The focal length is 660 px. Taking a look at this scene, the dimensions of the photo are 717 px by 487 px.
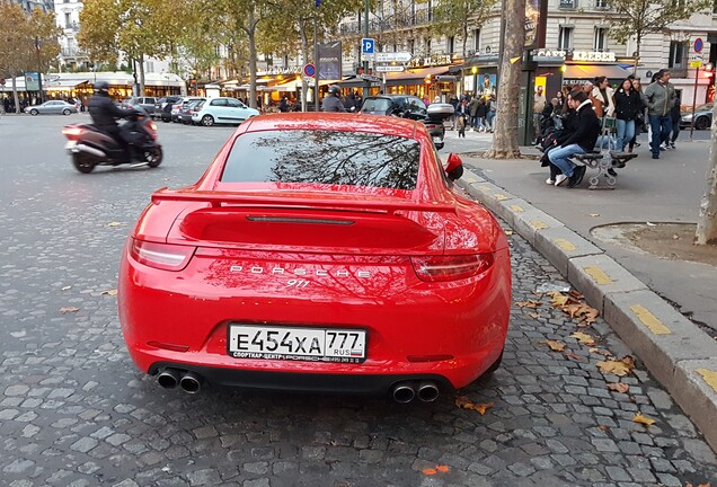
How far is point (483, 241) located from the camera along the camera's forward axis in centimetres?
306

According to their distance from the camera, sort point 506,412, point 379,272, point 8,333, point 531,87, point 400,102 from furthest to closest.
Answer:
1. point 400,102
2. point 531,87
3. point 8,333
4. point 506,412
5. point 379,272

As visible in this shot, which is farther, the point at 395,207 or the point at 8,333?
the point at 8,333

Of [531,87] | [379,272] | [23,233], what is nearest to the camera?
[379,272]

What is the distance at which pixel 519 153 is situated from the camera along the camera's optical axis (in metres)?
15.4

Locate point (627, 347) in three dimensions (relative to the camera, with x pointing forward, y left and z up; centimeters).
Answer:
(425, -174, -67)

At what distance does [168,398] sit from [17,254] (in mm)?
3990

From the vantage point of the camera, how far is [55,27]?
7581 cm

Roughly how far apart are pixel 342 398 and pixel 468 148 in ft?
56.3

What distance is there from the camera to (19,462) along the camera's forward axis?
9.17ft

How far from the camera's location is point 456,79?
141 ft

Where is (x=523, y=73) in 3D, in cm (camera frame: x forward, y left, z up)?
(1791, -451, 463)

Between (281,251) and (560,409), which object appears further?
(560,409)

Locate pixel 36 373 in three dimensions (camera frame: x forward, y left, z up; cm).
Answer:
(372, 183, -74)

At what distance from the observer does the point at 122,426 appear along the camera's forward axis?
312cm

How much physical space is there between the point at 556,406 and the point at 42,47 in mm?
83419

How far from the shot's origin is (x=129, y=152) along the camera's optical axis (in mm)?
13750

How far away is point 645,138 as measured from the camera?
2355 cm

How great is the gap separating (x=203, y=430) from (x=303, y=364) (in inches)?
26.6

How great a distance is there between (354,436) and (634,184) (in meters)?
8.89

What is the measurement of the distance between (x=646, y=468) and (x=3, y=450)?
2814mm

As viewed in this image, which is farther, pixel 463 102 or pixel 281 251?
pixel 463 102

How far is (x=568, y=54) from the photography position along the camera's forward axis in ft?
134
